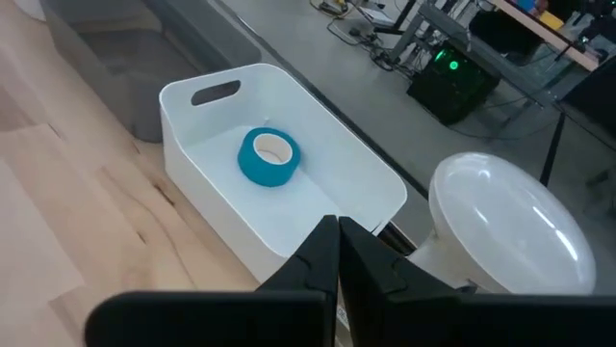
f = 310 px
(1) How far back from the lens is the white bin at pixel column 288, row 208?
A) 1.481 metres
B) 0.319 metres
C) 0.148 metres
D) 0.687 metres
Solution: B) 0.319 metres
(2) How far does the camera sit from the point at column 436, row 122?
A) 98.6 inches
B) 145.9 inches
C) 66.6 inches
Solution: A) 98.6 inches
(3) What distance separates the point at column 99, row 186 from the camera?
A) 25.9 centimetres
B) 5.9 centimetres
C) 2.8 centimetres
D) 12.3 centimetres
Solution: A) 25.9 centimetres
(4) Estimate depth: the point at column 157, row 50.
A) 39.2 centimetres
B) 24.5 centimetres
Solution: A) 39.2 centimetres
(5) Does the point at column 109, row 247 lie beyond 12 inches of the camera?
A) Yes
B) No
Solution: B) No
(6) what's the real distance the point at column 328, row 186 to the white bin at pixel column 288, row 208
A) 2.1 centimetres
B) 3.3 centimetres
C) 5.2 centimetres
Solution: C) 5.2 centimetres
